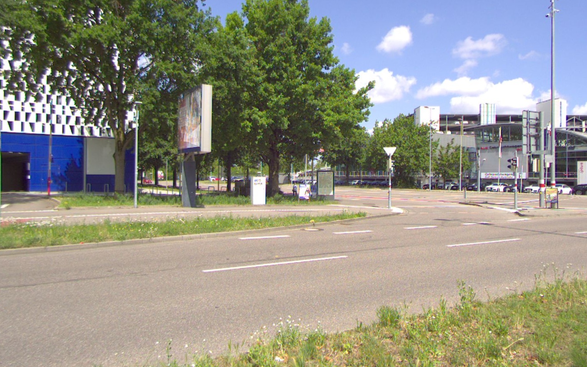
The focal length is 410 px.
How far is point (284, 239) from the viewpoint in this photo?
399 inches

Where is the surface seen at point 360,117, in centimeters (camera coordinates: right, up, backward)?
(486, 461, -2982)

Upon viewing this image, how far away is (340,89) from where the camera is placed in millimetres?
33580

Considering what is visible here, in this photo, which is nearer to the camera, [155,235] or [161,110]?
[155,235]

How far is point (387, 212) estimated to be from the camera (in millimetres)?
20137

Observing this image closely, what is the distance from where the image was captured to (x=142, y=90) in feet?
70.4

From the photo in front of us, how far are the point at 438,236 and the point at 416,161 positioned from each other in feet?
200

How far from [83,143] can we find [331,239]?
24306mm

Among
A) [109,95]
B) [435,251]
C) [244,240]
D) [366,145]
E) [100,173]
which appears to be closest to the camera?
[435,251]

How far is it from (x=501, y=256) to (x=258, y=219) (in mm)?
7601

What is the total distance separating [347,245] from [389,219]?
7.12m

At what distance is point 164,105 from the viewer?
2210 centimetres

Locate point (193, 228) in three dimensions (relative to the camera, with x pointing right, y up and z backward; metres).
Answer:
(-2.69, -1.16, -11.01)

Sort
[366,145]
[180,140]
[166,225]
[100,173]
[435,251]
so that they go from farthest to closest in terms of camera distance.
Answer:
[366,145] → [100,173] → [180,140] → [166,225] → [435,251]

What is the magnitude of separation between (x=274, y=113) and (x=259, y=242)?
1738cm

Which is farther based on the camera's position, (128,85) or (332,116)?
(332,116)

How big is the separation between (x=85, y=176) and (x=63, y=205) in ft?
64.5

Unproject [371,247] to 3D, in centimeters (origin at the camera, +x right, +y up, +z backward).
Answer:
(174, -136, -927)

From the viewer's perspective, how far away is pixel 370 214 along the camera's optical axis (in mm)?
18364

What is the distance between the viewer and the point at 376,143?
6881 centimetres

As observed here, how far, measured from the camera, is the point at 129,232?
10.0 m

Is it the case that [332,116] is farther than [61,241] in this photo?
Yes

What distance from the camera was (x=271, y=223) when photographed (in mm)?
13057
